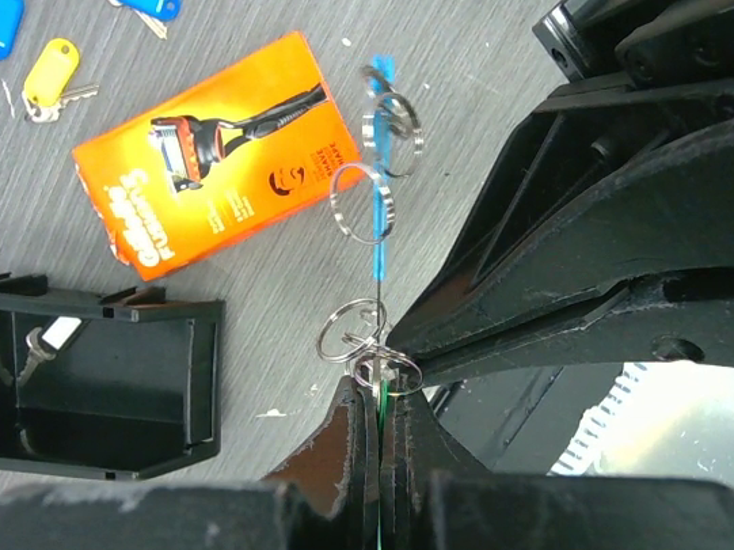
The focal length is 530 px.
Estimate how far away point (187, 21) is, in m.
0.36
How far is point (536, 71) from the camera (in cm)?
36.7
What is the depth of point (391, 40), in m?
0.36
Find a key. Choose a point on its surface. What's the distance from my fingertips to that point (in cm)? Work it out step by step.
Where the fingertips would meet: at (383, 388), depth ≈ 14.9 cm
Key: at (46, 341), depth ≈ 39.9 cm
Forward = object depth - fingertip depth = 39.9 - 14.9 = 25.0 cm
Right of the fingertips ≈ -26.1 cm
Down from the fingertips ≈ -0.4 cm
Straight-line distance = √(forward² + right² + down²) = √(25.0² + (-26.1)² + (-0.4)²) = 36.1 cm
